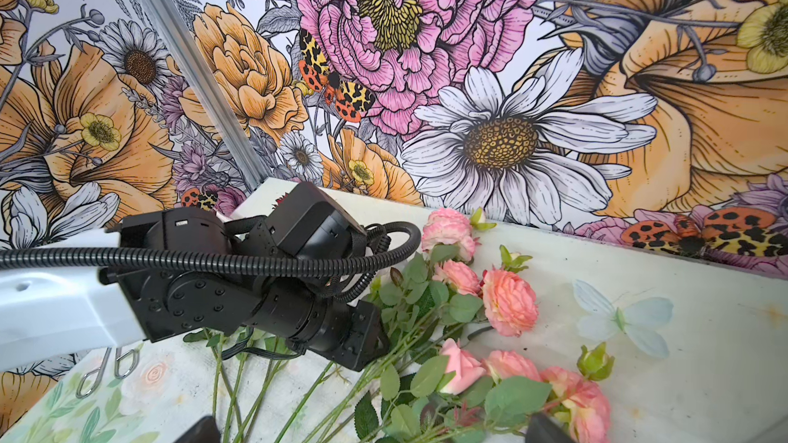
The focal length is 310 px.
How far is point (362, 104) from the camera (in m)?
0.53
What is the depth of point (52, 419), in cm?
48.3
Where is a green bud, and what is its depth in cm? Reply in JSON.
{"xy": [595, 362], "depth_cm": 30.7}
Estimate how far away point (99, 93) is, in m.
0.54
